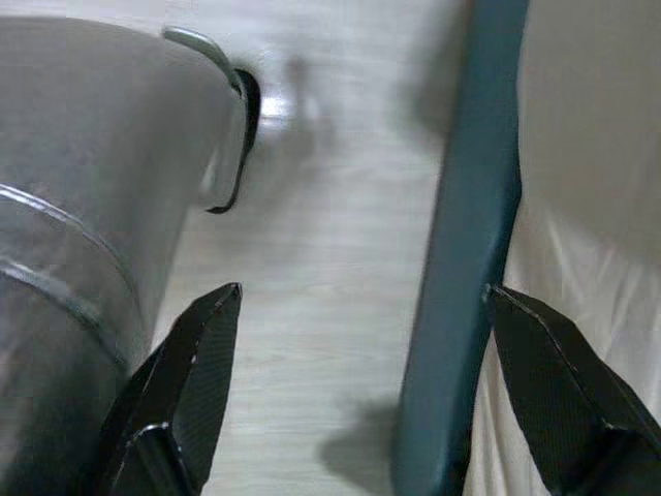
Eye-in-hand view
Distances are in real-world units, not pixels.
The segment joining pixel (150, 366) and pixel (312, 178) has a length of 53cm.
Looking at pixel (76, 350) and pixel (384, 251), the one further back is pixel (384, 251).
Checking pixel (297, 50) against pixel (32, 167), the farther from the camera turns out to be pixel (297, 50).
The segment joining pixel (384, 251) and pixel (233, 24) has a length of 37cm.
A string stretched from pixel (76, 350) to pixel (32, 167) would measure 4cm.
Comparing pixel (150, 366) with pixel (312, 178), the nearer to the camera is pixel (150, 366).
